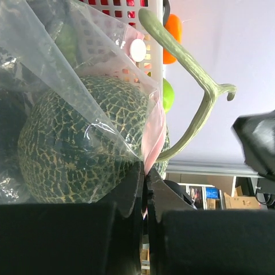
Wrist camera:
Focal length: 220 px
[request] Can you measure pixel (108, 97) to pixel (57, 111)? Report lengths in mm. No need to be exact.
[reply] Between pixel (108, 97) and pixel (57, 111), the distance is 30 millimeters.
[request] Along the viewing direction, how far away is pixel (108, 97)? Report lengths in mm. No need to be exact.
[reply] By my estimate, pixel (108, 97) is 135 millimeters from the camera.
[request] How far away does pixel (223, 49) sit from the point where this was shot? Report lengths in mm. No need to be exact.
[reply] The camera is separated from pixel (223, 49) by 470 millimeters.
[request] How far is pixel (85, 171) from me, looking through this camera? Report lengths in mm. No need to be exact.
[reply] From the lens, pixel (85, 171) is about 122 millimeters away.
[request] How far away does pixel (140, 133) sit from the point where this was shot? Report lengths in mm. No need to be exact.
[reply] Pixel (140, 133) appears at a camera distance of 132 millimeters.
[request] Which of pixel (199, 139) and pixel (239, 71) is at the front, depth-wise?
[reply] The nearer to the camera, of pixel (199, 139) and pixel (239, 71), is pixel (239, 71).
